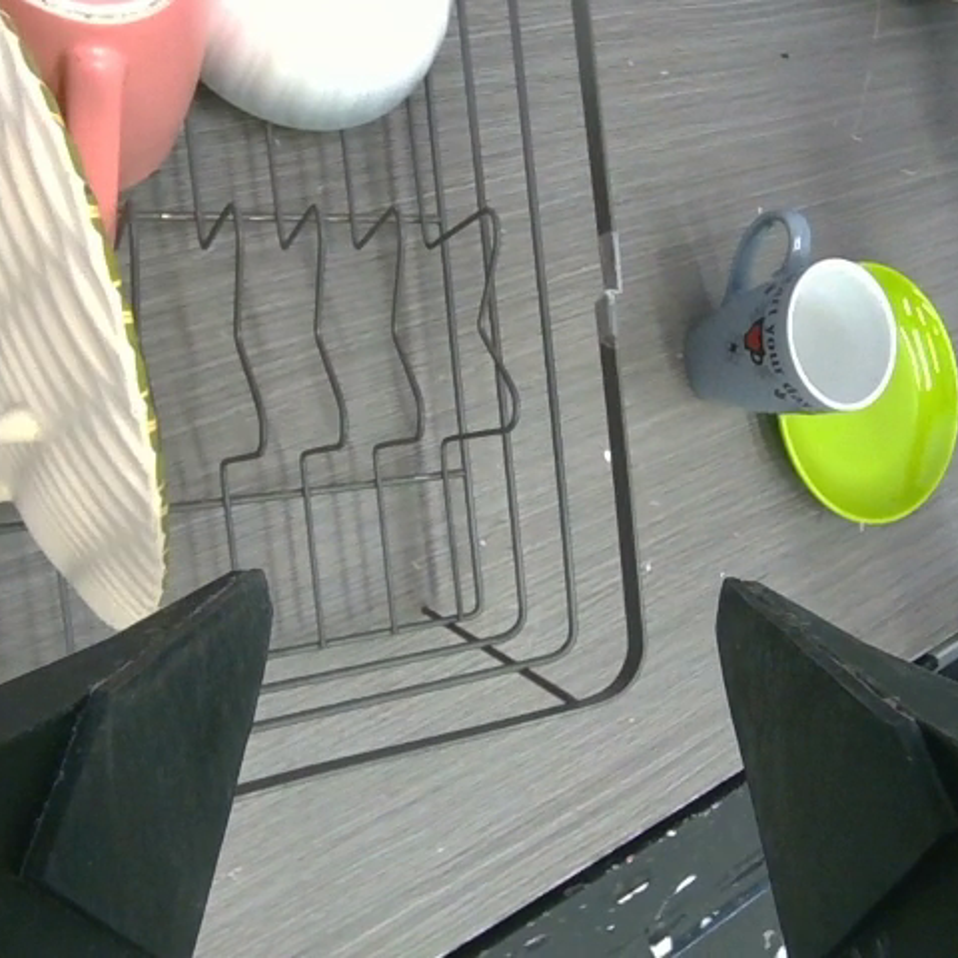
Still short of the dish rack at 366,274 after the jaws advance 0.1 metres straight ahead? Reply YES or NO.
YES
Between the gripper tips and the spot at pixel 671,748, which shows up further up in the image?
The gripper tips
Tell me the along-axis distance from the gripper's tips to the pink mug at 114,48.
14.8 centimetres
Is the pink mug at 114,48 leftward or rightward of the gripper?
Left
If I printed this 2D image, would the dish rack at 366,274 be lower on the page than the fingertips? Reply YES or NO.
NO
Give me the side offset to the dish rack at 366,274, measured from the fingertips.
5.7 centimetres to the left
